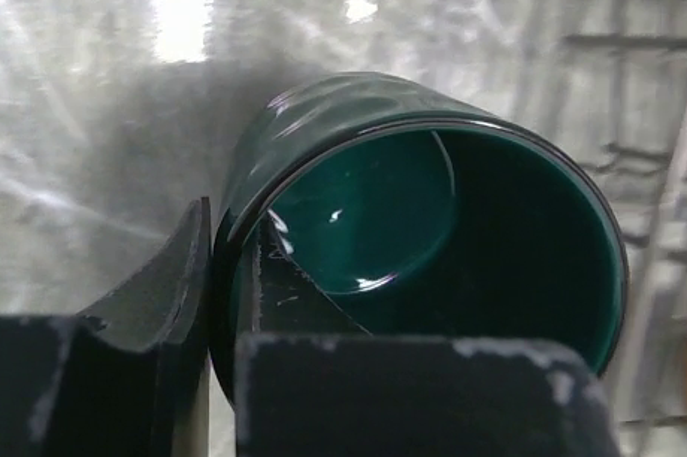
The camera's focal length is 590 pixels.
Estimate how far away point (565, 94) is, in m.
0.27
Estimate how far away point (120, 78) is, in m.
0.20
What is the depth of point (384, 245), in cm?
19.6
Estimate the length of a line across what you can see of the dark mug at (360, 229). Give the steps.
Actual span ≈ 8.2 cm
Opposite edges: (217, 238), (613, 215)
Apparent span = √((613 - 217)² + (238 - 215)²) = 397 px
